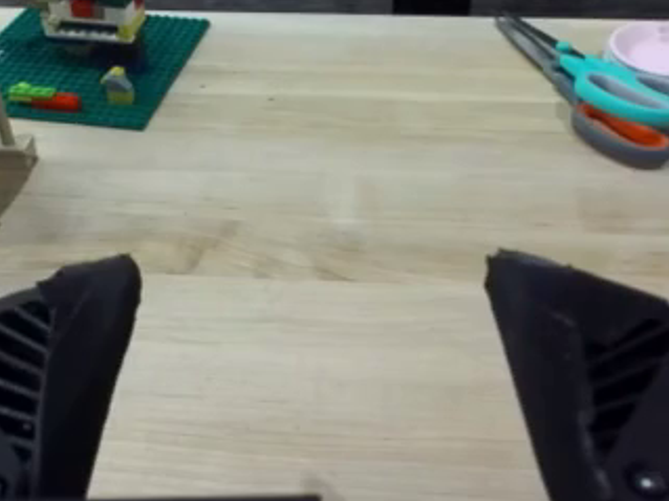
distance from the spot at (344,271) to the pink dish at (667,51) is roughly 306 millimetres
The distance from the spot at (149,281) to the spot at (504,177) is 220 millimetres.
From the lens, the pink dish at (667,51) is about 541 millimetres away.
The 3D distance between the spot at (632,162) and the spot at (334,418) comes to 262 millimetres.
The camera sees the spot at (334,418) at a depth of 339 millimetres.
From where the picture was taken, the spot at (344,271) is about 406 millimetres away.
Looking through the camera, the spot at (632,162) is about 476 millimetres away.
From the lens, the spot at (149,281) is about 399 millimetres away.
